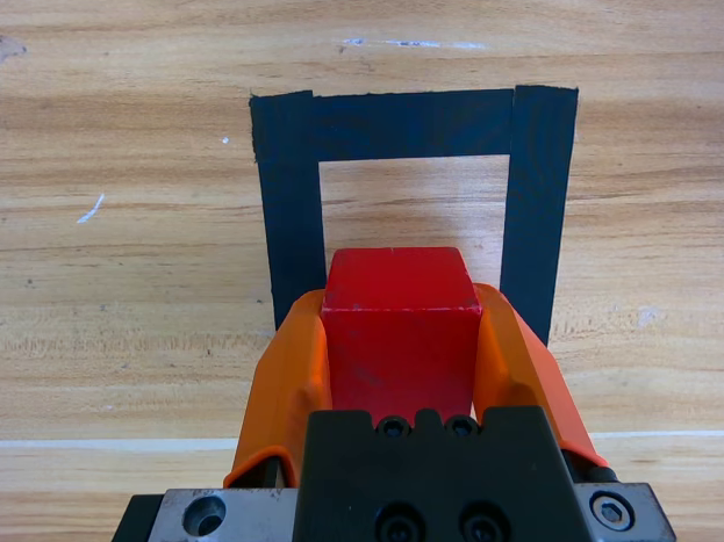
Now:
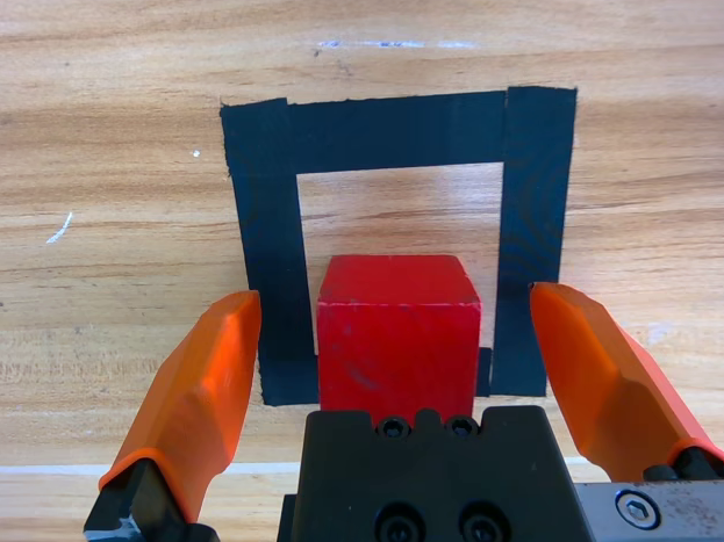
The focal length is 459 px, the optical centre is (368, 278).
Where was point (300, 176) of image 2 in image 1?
[322, 164]
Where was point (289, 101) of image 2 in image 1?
[315, 94]
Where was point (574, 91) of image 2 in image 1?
[576, 90]
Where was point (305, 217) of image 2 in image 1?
[325, 202]
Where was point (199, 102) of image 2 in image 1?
[230, 92]
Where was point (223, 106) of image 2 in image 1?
[253, 96]
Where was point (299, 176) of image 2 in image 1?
[321, 164]
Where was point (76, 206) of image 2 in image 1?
[108, 187]
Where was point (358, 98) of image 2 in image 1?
[378, 92]
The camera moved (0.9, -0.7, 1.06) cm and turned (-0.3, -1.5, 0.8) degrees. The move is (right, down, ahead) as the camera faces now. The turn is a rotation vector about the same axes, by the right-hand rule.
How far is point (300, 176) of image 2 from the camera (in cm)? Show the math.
Same point in image 1: (322, 164)
Lens distortion: small
With the camera's turn undone = (322, 164) rotated by (0.3, 1.5, -0.8) degrees = (332, 162)
Parallax in x = 332 - 300 = 32 px
Pixels from centre = 332 - 368 = -36 px
Depth = (focal length * move right - pixels from centre * move ahead) / parallax = (459 * 0.9 - (-36) * 1.06) / 32 = (413.1 - (-38.16)) / 32 = 451.26 / 32 = 14.1 cm
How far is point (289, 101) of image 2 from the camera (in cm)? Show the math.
Same point in image 1: (315, 94)
Lens distortion: small
With the camera's turn undone = (315, 94) rotated by (0.3, 1.5, -0.8) degrees = (324, 92)
Parallax in x = 324 - 289 = 35 px
Pixels from centre = 324 - 368 = -44 px
Depth = (focal length * move right - pixels from centre * move ahead) / parallax = (459 * 0.9 - (-44) * 1.06) / 35 = (413.1 - (-46.64)) / 35 = 459.74 / 35 = 13.1 cm
